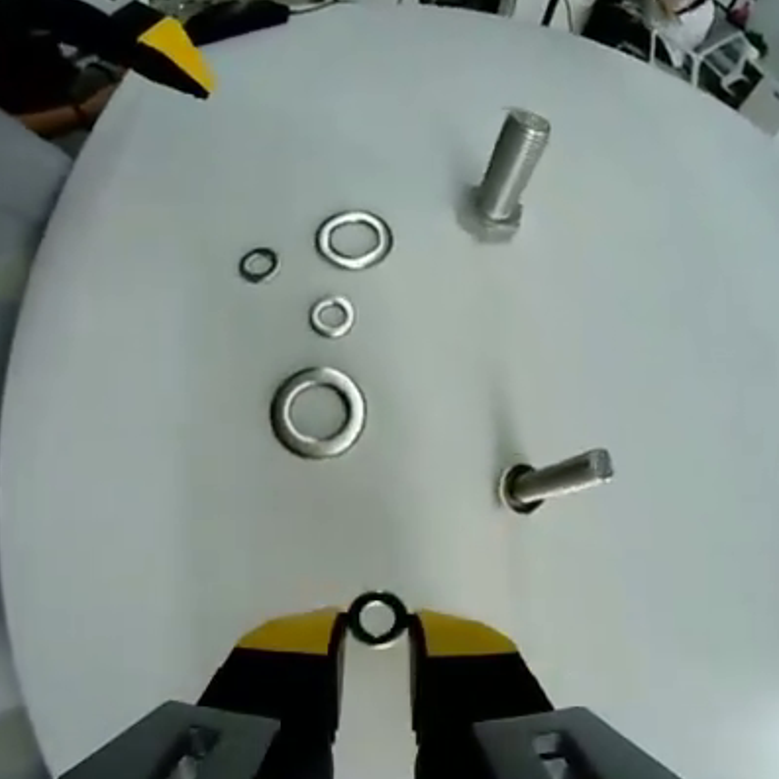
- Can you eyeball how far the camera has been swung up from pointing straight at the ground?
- 20°
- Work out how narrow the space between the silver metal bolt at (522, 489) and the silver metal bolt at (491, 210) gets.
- 103 millimeters
